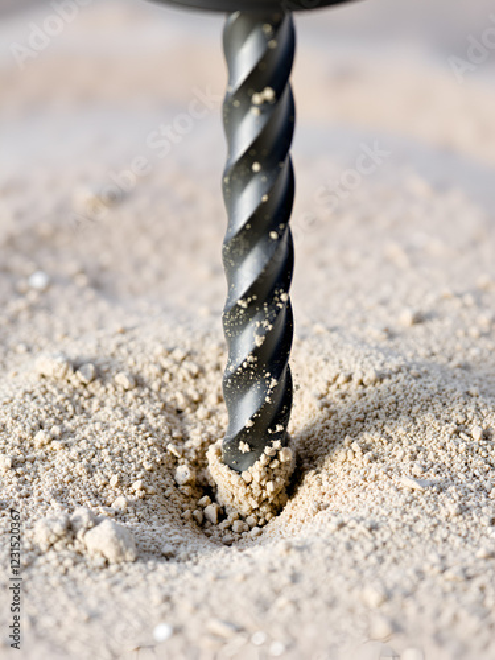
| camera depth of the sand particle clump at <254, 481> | 7 inches |
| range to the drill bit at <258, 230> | 7 inches |
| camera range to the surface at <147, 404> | 8 inches |
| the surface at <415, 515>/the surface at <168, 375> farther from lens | the surface at <168, 375> |
